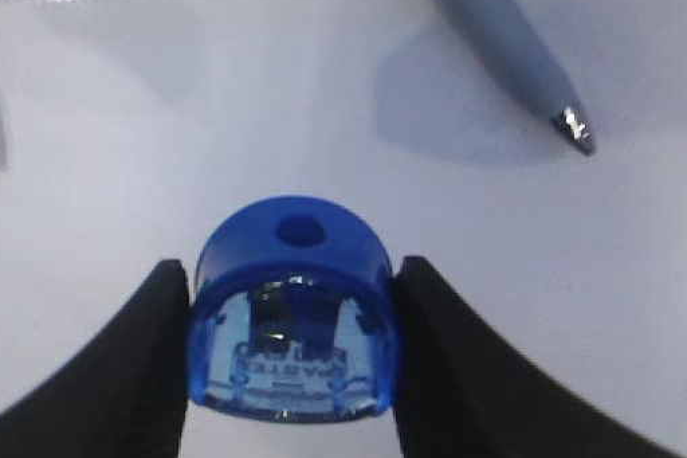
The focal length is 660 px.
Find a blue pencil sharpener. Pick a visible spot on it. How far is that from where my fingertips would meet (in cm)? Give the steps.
Where the fingertips would meet: at (287, 276), depth ≈ 12.1 cm
Blue pencil sharpener: at (294, 327), depth ≈ 10.5 cm
Forward = object depth − fingertip depth = 10.5 − 12.1 = -1.6 cm
Right of the fingertips ≈ 0.1 cm
Down from the fingertips ≈ 0.5 cm
Total distance = √(forward² + right² + down²) = √((-1.6)² + 0.1² + 0.5²) = 1.7 cm
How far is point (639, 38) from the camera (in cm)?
15.1
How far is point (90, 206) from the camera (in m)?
0.183
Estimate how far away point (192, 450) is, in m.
0.227
